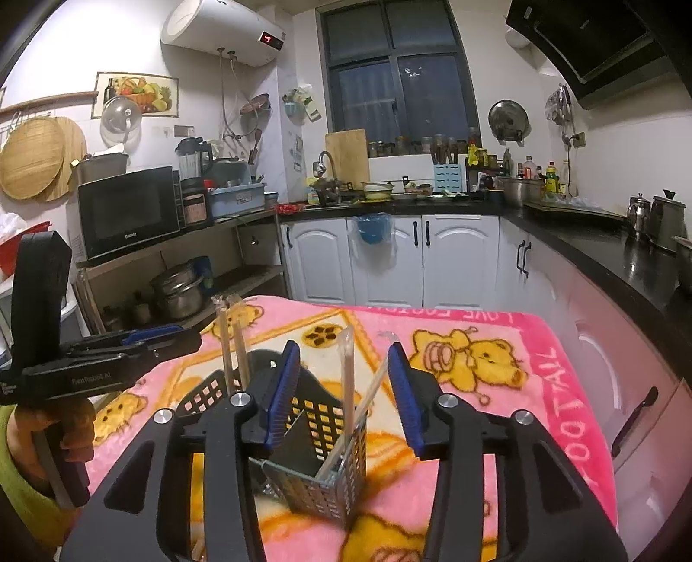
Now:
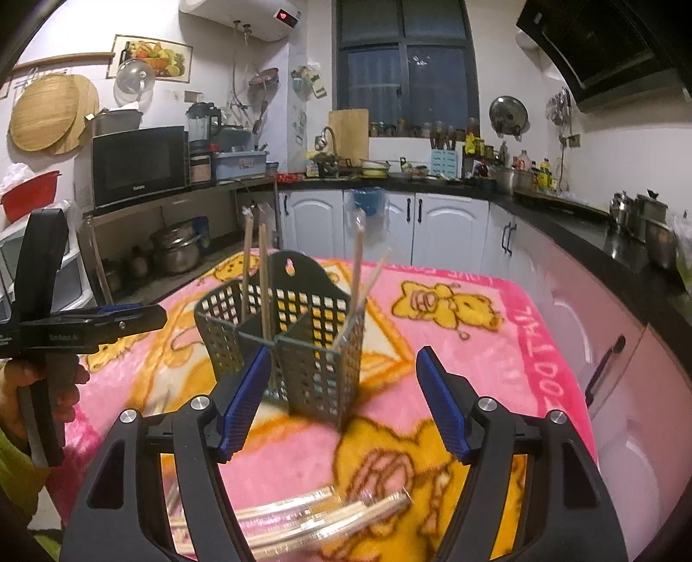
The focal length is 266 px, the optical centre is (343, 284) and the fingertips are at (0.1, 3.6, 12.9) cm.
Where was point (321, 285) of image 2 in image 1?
[313, 390]
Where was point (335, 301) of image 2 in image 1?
[330, 407]
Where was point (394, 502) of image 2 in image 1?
out of view
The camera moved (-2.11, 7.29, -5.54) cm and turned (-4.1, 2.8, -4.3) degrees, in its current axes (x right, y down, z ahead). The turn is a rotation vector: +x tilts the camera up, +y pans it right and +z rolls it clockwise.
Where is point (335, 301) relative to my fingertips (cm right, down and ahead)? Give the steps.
Match in image 1: (330, 407)
Lens distortion: too large to triangulate
Depth ≈ 27.4 cm
Right of the camera = (x − centre x) × depth ÷ focal length = (335 − 343) × 27.4 ÷ 266 = -0.8 cm
Down from the camera = (y − centre y) × depth ÷ focal length = (301 − 284) × 27.4 ÷ 266 = 1.8 cm
From the fingertips = (right, down, depth) − fingertips = (-0.8, 1.8, 27.4) − (0.1, 3.6, 12.9) = (-0.9, -1.8, 14.5) cm
Between the fingers? no
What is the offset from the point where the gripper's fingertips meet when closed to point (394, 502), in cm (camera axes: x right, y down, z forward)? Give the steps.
Match in image 1: out of view, so can't triangulate
Depth ≈ 16.6 cm
Right of the camera ≈ 4.3 cm
Down from the camera ≈ 18.7 cm
From the fingertips = (right, down, depth) − fingertips = (4.3, 18.7, 16.6) − (0.1, 3.6, 12.9) = (4.2, 15.1, 3.7) cm
Between the fingers? no
